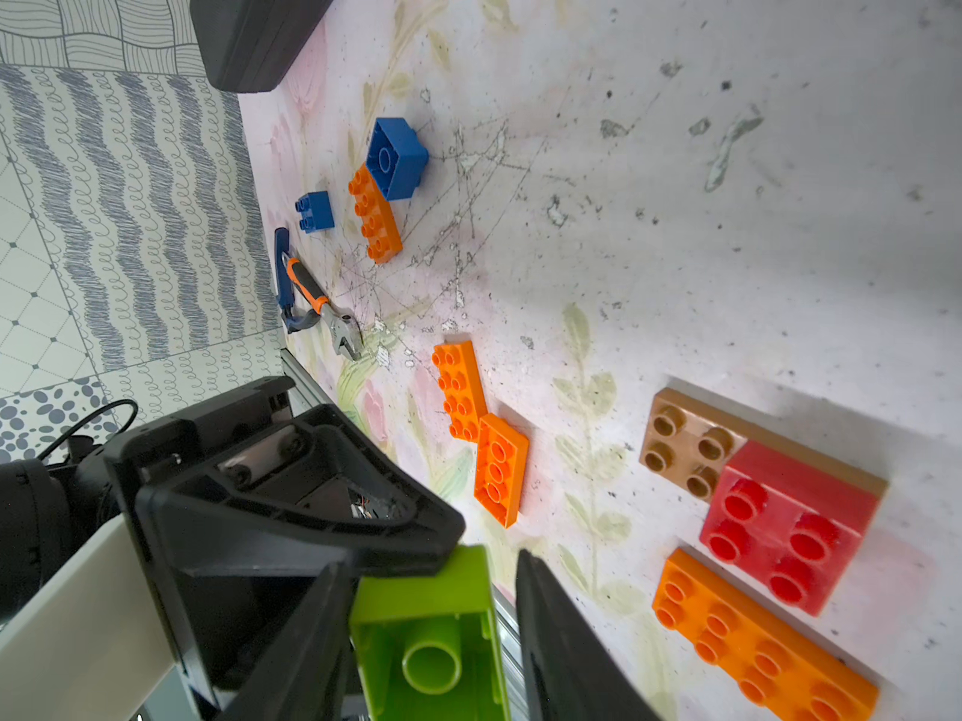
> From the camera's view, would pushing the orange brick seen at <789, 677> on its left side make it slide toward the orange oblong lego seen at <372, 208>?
no
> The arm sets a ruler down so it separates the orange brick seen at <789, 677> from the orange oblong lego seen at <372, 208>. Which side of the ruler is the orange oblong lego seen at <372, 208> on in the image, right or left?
left
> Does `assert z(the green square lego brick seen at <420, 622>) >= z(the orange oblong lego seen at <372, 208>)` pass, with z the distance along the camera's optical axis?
no
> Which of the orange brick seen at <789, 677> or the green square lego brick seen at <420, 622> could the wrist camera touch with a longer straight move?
the orange brick
